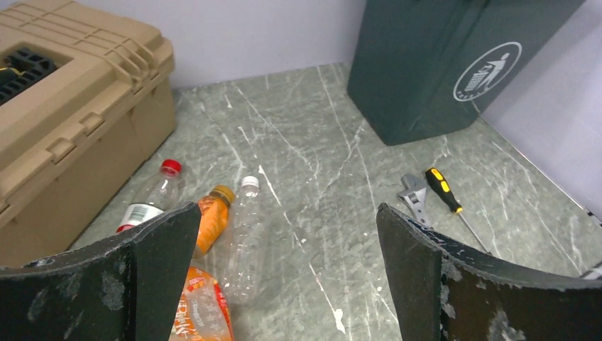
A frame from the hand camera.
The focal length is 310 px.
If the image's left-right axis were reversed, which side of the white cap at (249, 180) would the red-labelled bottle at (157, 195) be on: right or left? Right.
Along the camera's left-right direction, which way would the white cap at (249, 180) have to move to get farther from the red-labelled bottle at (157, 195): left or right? Right.
